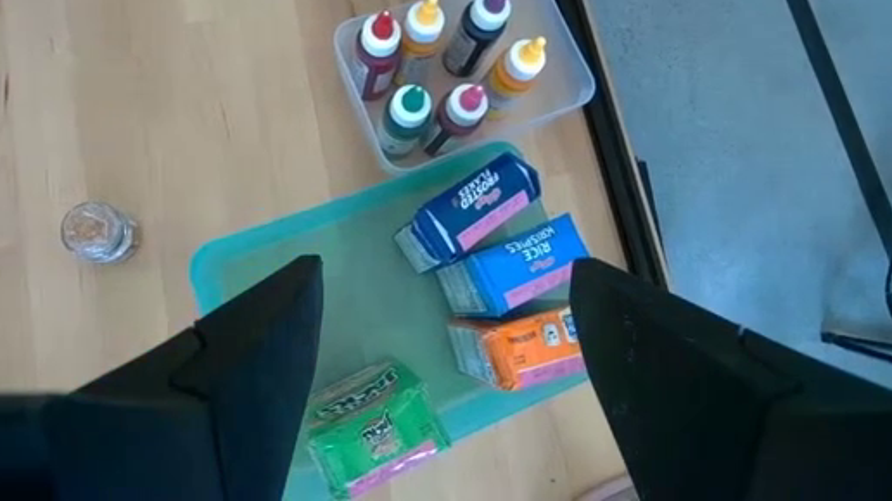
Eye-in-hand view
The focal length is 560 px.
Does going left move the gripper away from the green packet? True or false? False.
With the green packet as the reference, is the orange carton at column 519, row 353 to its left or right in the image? Right.
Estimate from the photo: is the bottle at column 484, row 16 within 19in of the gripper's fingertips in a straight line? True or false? True.
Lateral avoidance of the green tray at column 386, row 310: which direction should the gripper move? Right.
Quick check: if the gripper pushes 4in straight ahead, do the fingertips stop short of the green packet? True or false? True.
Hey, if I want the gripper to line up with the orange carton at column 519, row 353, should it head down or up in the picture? Down.
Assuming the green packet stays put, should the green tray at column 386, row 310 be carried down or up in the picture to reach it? Down.
